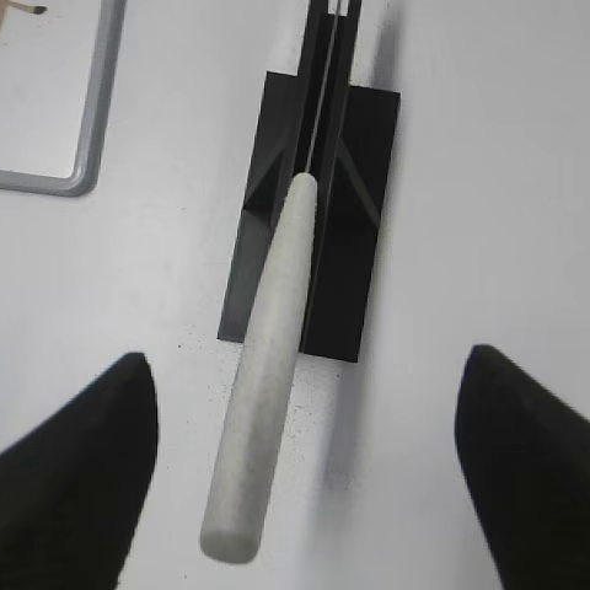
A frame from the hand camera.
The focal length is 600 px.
For the handle seen at column 267, row 369, what's the left/right correction for the gripper, in centimeters? -> 1.3 centimetres to the left
From the fingertips, how far forward (along the gripper axis) is the handle seen at column 267, row 369, in centimeters? -> 5.9 centimetres
